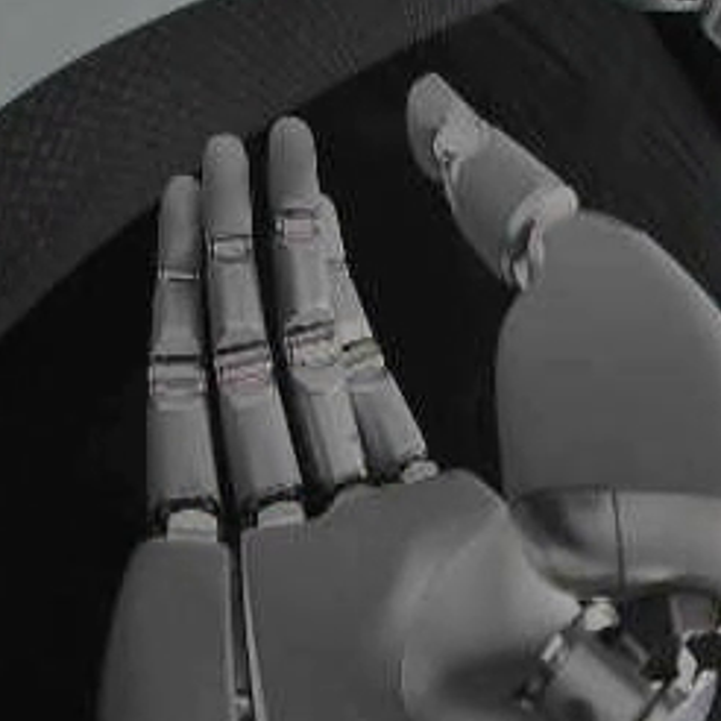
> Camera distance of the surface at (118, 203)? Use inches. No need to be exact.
Maybe 9 inches.
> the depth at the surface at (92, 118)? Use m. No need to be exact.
0.16 metres from the camera.
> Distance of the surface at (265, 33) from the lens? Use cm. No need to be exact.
21 centimetres, roughly.
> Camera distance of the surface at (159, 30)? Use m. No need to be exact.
Approximately 0.15 metres.
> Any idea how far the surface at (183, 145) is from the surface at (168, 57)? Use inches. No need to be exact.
The distance is about 3 inches.
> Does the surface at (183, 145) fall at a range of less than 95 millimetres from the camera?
no
